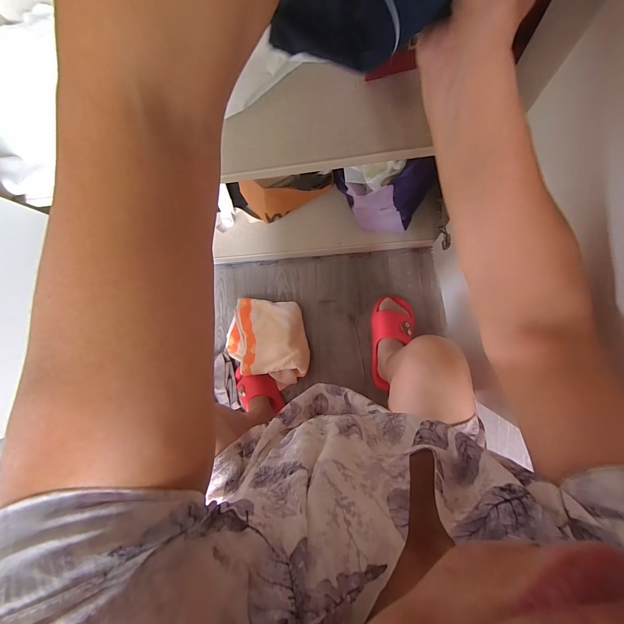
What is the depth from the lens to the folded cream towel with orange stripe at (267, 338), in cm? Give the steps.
Edge pixels: (280, 301), (280, 390)
Real size parallel to the image plane ≈ 24.1 cm
Apparent size = 390 - 301 = 89 px
Focal length ≈ 310 px
Depth = focal length × real size / apparent size = 310 × 24.1 / 89 = 83.9 cm
